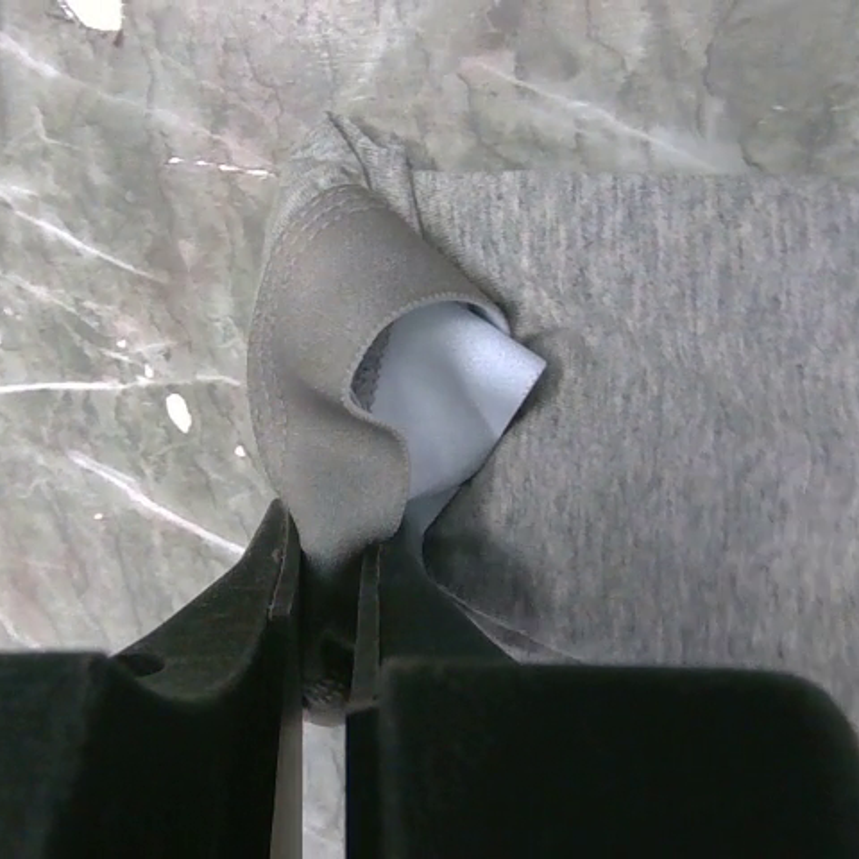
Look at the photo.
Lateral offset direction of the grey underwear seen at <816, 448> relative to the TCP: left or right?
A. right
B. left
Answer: A. right
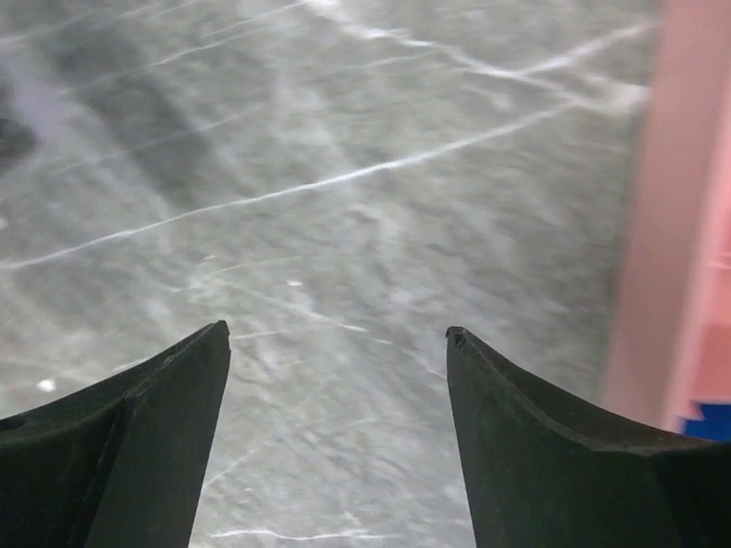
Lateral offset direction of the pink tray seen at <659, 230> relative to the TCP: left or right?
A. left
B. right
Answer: B. right
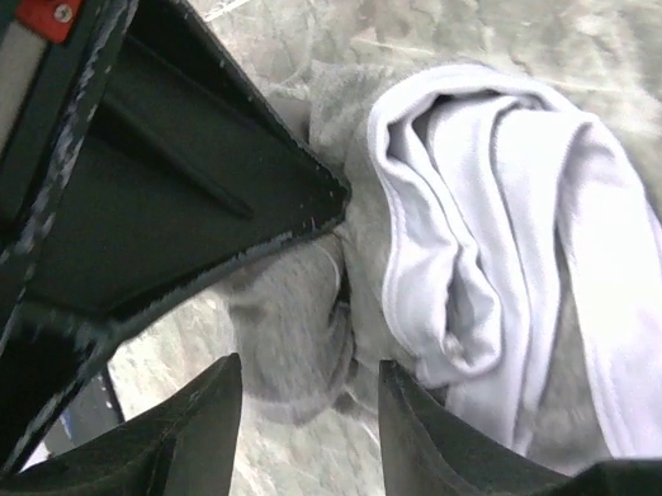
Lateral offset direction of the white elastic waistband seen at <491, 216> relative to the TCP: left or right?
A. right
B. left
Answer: A. right
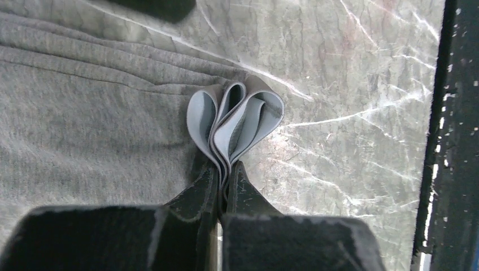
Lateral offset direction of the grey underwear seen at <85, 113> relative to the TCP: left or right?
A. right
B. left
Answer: B. left
